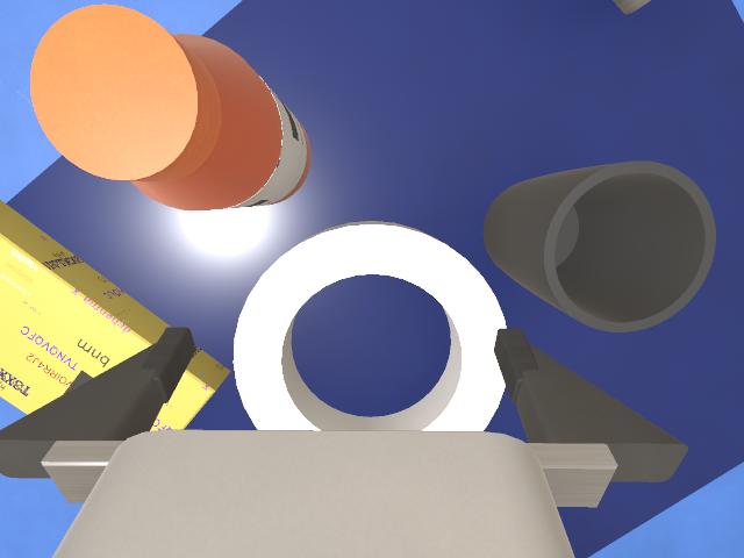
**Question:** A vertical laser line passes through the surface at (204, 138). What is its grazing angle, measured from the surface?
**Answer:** Approx. 0 deg.

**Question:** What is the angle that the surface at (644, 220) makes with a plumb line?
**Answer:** Approx. 1 deg.

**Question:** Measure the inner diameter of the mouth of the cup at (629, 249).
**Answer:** Approx. 1.7 inches.

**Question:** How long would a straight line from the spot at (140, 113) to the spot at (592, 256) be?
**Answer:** Approx. 6.6 inches.

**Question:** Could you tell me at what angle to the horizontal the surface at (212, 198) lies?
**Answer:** Approx. 68 deg.

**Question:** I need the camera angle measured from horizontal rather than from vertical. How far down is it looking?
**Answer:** Approx. 79 deg.

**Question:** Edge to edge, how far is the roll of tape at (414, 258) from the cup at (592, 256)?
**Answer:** Approx. 0.4 inches.

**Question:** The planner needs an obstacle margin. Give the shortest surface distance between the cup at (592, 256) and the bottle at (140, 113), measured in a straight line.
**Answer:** Approx. 3.1 inches.

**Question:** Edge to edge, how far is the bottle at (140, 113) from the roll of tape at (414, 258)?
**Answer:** Approx. 0.8 inches.

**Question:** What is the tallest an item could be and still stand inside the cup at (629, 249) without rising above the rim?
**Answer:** Approx. 2.7 inches.

